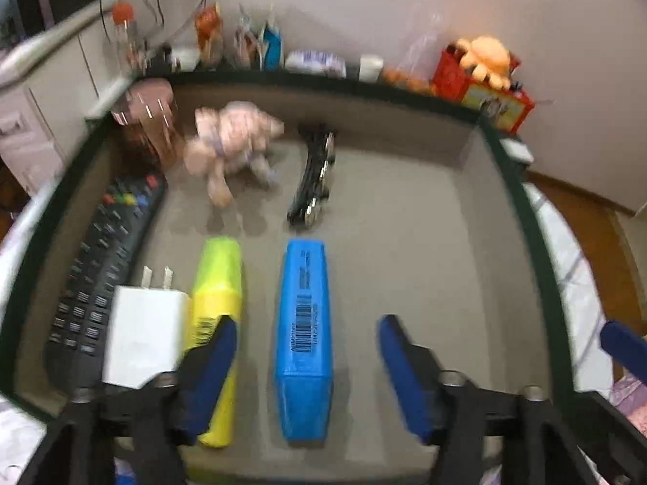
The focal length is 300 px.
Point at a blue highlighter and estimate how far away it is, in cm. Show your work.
Position in the image: (303, 341)
Opposite edges: (276, 340), (331, 340)
Size in pixels = 331 - 276 = 55 px
True size: about 2.5 cm
Distance from the camera = focal length * true size / size in pixels = 300 * 2.5 / 55 = 13.6 cm
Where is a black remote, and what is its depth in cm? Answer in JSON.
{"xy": [125, 212], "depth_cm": 15.9}
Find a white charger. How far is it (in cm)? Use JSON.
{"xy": [147, 323], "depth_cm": 12.0}
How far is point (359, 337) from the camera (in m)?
0.150
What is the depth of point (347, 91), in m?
0.194
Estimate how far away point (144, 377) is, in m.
0.108
